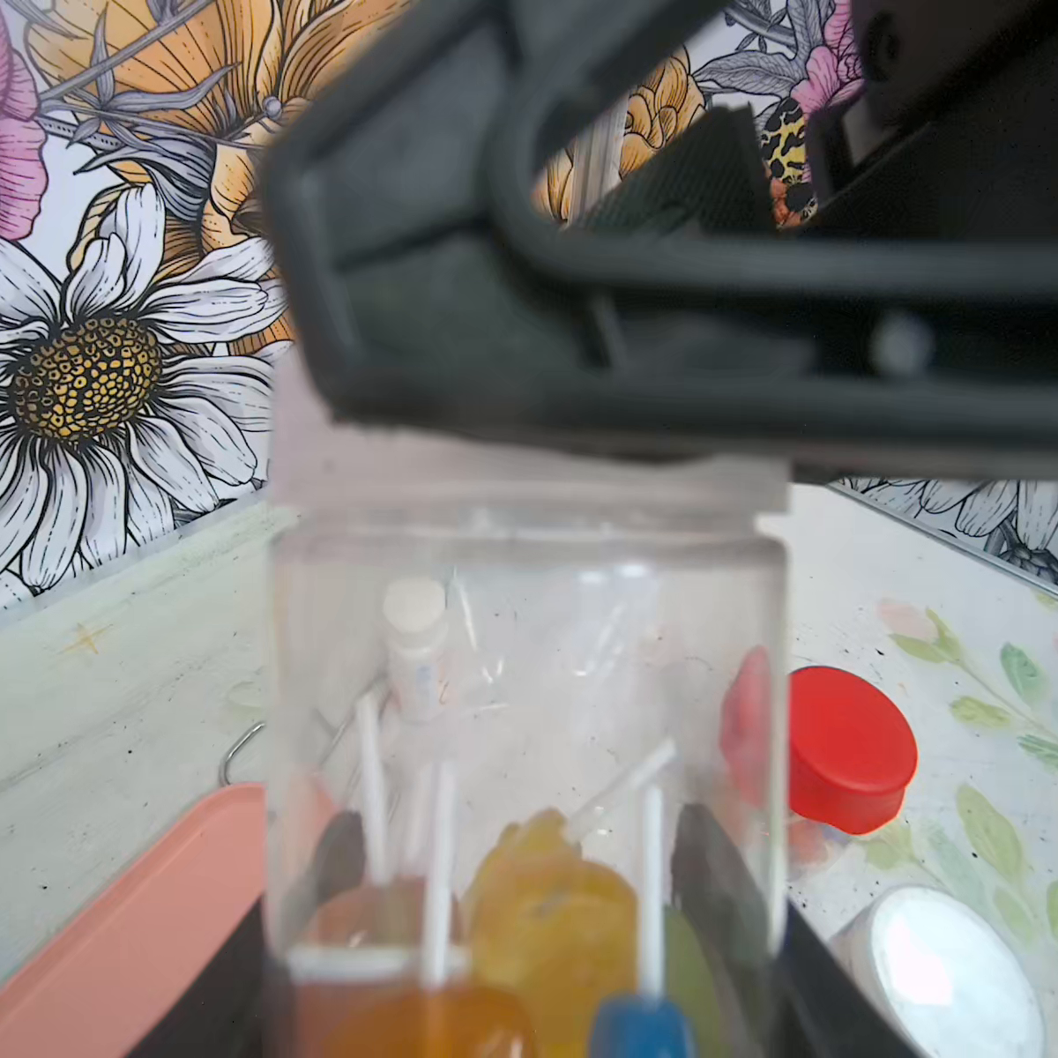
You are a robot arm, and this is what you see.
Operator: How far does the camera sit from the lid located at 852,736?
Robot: 11.3 in
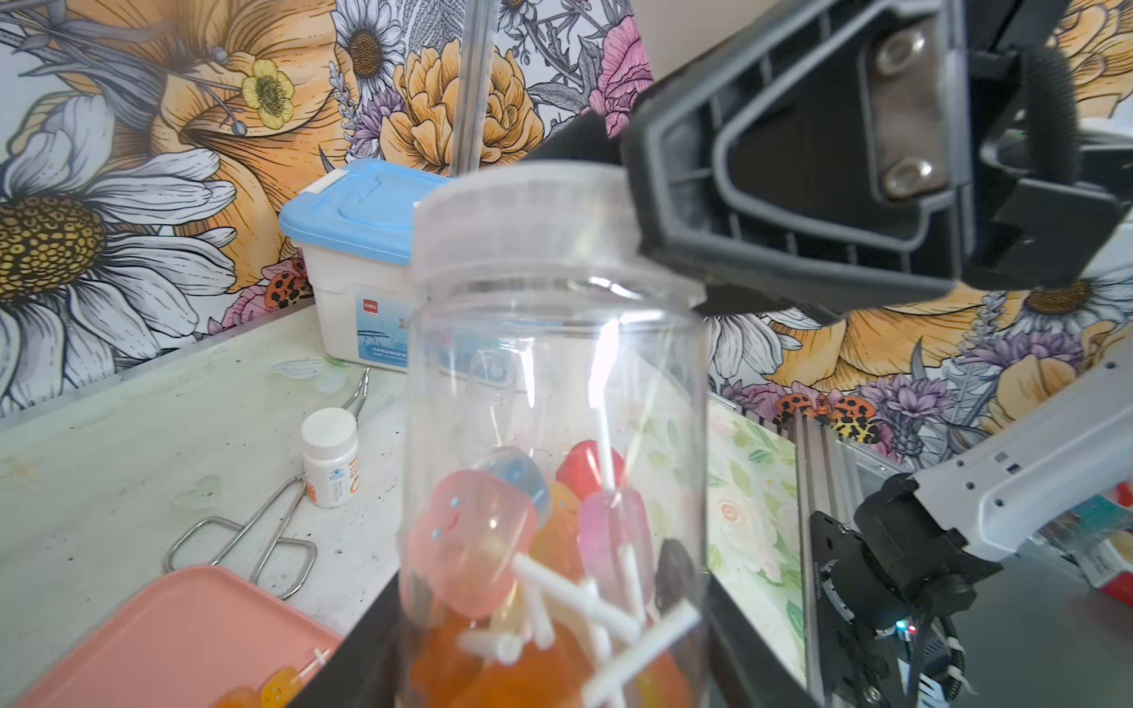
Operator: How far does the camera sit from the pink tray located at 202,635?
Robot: 10.9 in
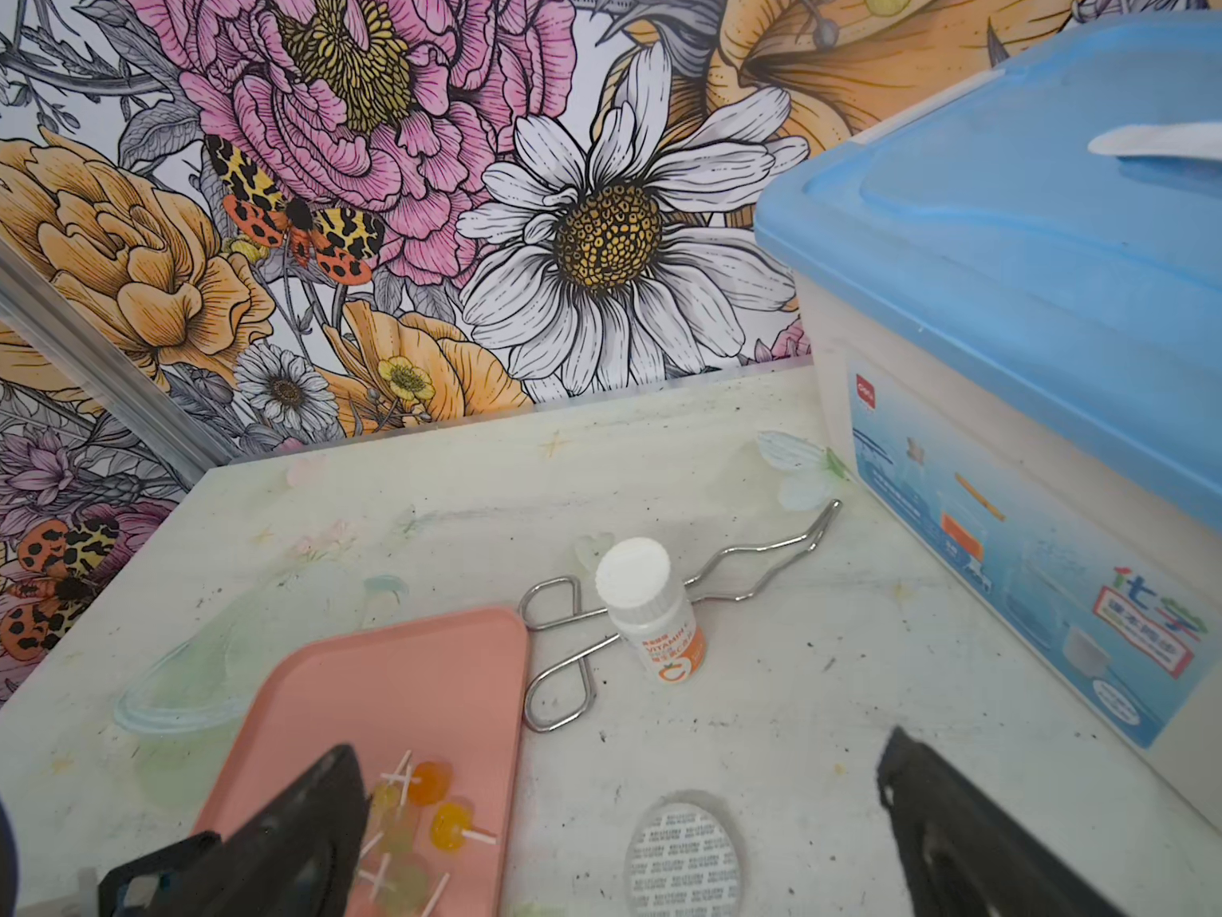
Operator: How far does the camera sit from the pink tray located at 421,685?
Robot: 14.7 in
